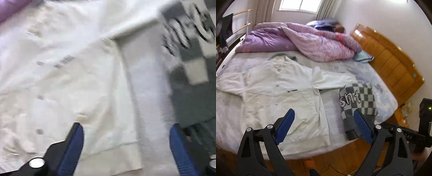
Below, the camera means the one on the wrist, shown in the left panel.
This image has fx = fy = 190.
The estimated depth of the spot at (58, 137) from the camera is 47 cm.
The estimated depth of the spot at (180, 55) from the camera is 33 cm.
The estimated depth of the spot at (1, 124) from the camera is 57 cm.
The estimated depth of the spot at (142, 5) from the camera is 52 cm.
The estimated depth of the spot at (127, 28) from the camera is 50 cm.
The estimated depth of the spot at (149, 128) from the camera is 39 cm.
